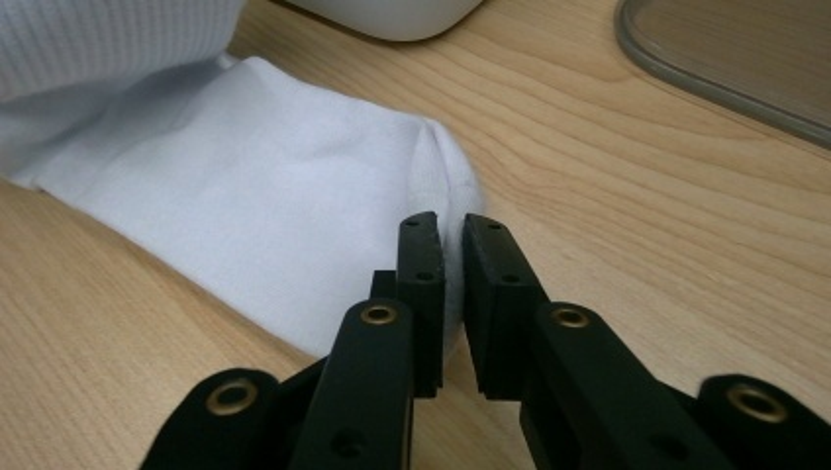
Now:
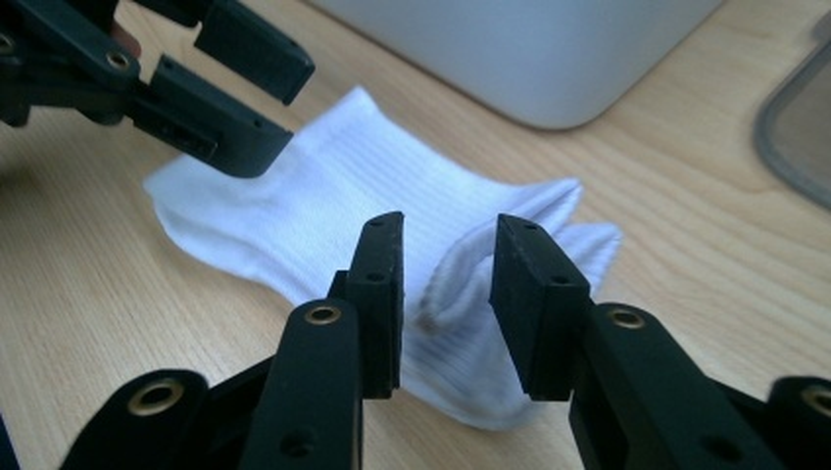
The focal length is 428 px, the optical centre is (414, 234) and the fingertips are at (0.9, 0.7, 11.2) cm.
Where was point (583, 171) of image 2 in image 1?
[442, 79]
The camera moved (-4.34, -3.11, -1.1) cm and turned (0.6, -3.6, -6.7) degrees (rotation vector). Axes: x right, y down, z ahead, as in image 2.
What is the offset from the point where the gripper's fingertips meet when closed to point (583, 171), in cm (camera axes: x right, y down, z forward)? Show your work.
Same point in image 1: (442, 79)
Lens distortion: small
With the camera's turn undone = (442, 79) rotated by (-0.6, 3.6, 6.7) degrees = (487, 89)
Parallax in x = 487 - 583 = -96 px
Pixels from centre = 487 - 414 = 73 px
Depth = (focal length * move right - pixels from centre * move ahead) / parallax = (428 * (-4.34) - 73 * (-1.1)) / (-96) = (-1857.52 - (-80.3)) / (-96) = -1777.22 / (-96) = 18.5 cm
Right of the camera = (x - centre x) * depth / focal length = (583 - 414) * 18.5 / 428 = 7.3 cm
Down from the camera = (y - centre y) * depth / focal length = (171 - 234) * 18.5 / 428 = -2.7 cm
Offset = (right, down, depth) - fingertips = (7.3, -2.7, 18.5) - (0.9, 0.7, 11.2) = (6.4, -3.4, 7.3) cm
Would the fingertips close on that exact spot? no
